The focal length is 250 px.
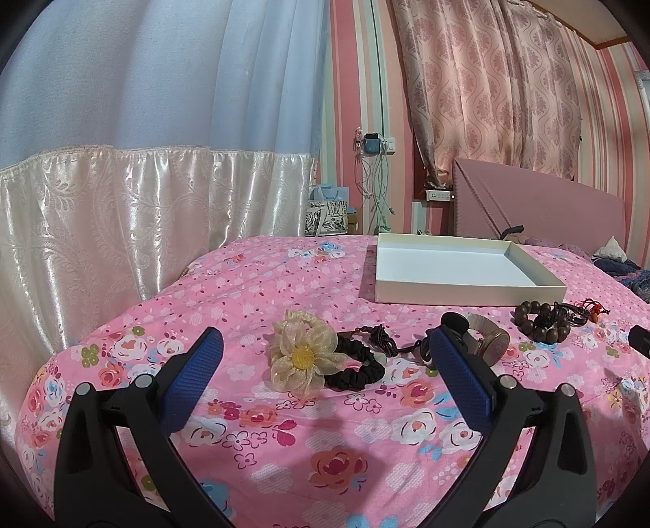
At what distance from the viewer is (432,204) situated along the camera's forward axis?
1329 mm

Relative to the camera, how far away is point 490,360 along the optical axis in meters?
0.19

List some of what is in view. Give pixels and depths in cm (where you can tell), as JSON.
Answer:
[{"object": "dark braided cord", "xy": [380, 341]}, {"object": "black scrunchie", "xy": [358, 367], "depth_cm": 21.3}, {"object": "flower hair tie", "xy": [302, 358]}, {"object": "watch", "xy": [493, 345], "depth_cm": 18.8}]

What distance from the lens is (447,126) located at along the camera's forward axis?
44.77 inches

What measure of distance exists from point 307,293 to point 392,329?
0.13m

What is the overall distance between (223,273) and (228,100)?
1.253 feet

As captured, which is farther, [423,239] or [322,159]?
[322,159]

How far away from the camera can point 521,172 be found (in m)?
1.11

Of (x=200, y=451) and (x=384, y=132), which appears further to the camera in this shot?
(x=384, y=132)

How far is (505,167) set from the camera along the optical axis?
1127mm

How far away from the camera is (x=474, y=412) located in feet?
0.20

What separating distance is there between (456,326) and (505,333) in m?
0.05

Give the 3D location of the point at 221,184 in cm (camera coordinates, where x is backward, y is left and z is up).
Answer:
(-53.2, 23.8, 17.3)

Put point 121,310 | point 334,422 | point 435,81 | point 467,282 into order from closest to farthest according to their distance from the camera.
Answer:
point 334,422 → point 121,310 → point 467,282 → point 435,81

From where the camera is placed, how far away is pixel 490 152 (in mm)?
1147

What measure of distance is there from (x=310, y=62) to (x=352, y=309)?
0.92 meters

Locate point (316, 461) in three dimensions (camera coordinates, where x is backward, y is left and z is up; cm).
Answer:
(-12.8, 0.5, -13.5)

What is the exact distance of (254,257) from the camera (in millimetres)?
484
